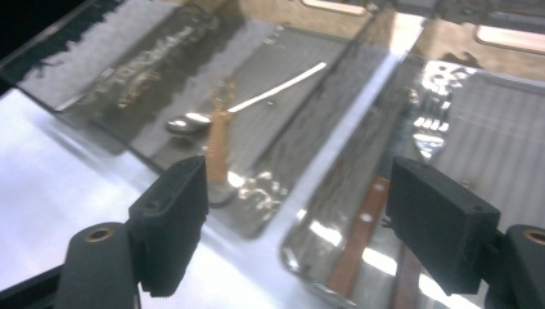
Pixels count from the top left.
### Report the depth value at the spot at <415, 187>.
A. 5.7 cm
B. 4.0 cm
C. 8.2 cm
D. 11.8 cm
C

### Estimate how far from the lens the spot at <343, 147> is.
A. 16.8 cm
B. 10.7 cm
A

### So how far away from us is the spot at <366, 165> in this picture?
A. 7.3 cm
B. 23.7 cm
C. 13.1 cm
B

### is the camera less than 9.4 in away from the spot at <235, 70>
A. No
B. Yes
A

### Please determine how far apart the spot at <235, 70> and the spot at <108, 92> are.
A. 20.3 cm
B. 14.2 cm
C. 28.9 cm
B

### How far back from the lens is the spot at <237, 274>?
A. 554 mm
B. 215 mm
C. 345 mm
B

